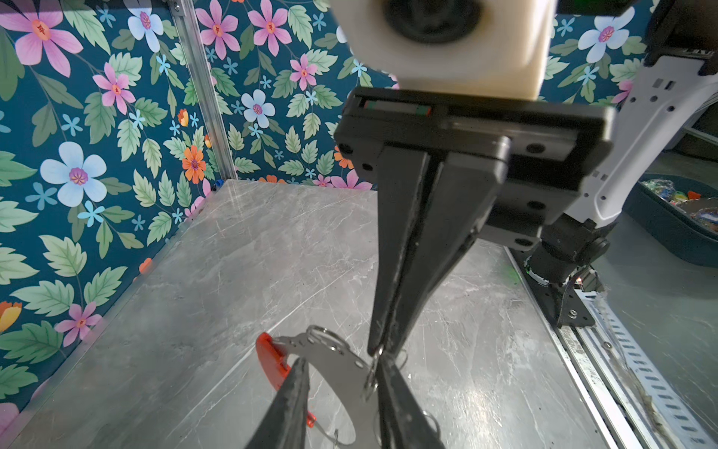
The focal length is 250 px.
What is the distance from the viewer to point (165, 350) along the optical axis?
37.1 centimetres

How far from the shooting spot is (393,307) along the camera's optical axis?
0.10 metres

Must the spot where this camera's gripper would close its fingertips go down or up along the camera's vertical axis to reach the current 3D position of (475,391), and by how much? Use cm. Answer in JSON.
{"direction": "down", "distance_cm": 15.9}

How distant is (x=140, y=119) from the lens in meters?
0.48

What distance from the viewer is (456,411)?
1.065ft

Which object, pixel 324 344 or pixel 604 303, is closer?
pixel 324 344

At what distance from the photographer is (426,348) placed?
0.38m

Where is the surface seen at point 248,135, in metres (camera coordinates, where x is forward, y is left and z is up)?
(0.708, 0.270, 0.241)

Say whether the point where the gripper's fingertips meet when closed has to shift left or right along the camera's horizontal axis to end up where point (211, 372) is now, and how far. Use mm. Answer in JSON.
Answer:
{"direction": "left", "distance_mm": 184}

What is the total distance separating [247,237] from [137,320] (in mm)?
225

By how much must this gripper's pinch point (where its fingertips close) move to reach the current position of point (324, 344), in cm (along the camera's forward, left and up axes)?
(3.3, 0.9, -0.5)

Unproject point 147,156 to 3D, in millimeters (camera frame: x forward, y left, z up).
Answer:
(499, 390, 133)

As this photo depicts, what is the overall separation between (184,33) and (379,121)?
2.225 feet

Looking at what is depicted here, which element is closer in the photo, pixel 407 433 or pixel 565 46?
pixel 407 433

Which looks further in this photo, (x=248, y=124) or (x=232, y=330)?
(x=248, y=124)

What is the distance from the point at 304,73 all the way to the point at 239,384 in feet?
1.99

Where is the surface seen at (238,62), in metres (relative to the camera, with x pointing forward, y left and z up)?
(0.601, 0.253, 0.369)

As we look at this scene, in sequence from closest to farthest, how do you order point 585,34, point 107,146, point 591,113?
point 591,113, point 107,146, point 585,34

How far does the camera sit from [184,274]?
0.47 m

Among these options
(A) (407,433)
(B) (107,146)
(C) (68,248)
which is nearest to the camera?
(A) (407,433)

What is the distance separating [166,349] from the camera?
37.2 centimetres

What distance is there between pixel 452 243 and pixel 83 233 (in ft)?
1.76

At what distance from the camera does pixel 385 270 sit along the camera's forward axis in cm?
10.2

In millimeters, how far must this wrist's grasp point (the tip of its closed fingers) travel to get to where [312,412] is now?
285

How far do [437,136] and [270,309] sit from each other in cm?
39.9

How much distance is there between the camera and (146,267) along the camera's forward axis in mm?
502

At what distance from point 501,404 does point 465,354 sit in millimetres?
66
